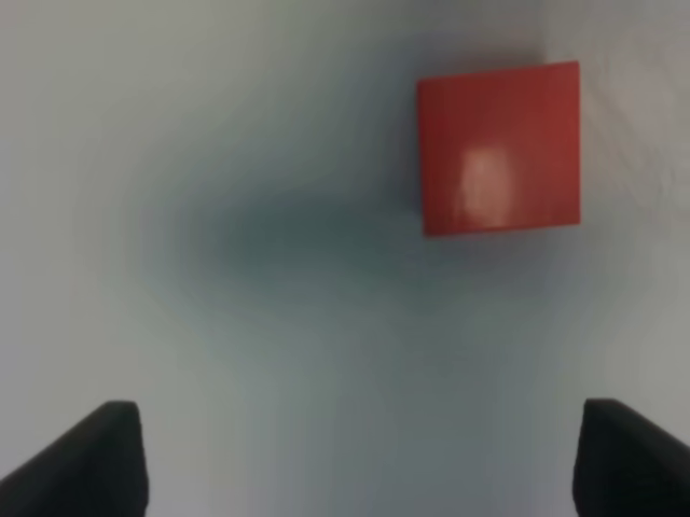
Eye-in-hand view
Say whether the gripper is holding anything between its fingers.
No, it's empty.

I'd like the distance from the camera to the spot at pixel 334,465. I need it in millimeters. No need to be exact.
236

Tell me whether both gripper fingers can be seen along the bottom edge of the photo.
Yes, both are visible.

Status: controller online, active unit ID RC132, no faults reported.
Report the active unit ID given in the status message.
The active unit ID is RC132.

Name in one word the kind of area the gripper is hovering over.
Surface

